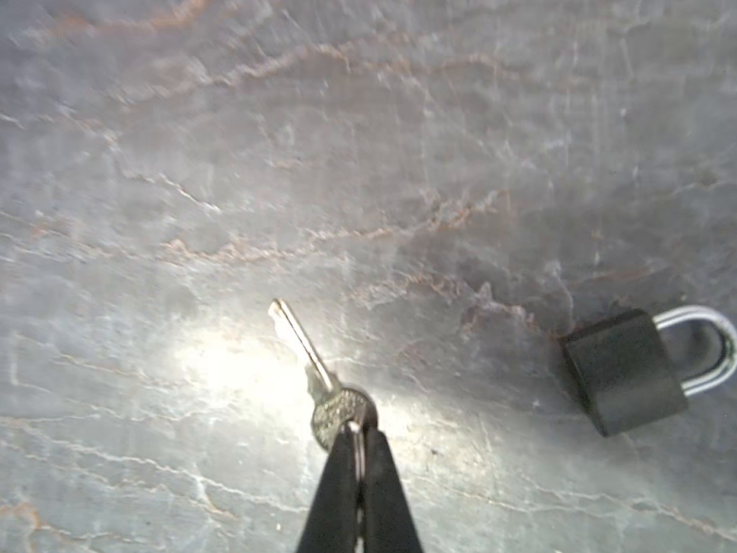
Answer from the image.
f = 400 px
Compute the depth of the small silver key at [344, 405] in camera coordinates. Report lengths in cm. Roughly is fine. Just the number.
10
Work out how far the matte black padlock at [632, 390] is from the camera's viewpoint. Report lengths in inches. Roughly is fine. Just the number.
5
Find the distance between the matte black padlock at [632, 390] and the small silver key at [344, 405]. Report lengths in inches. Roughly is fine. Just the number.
4
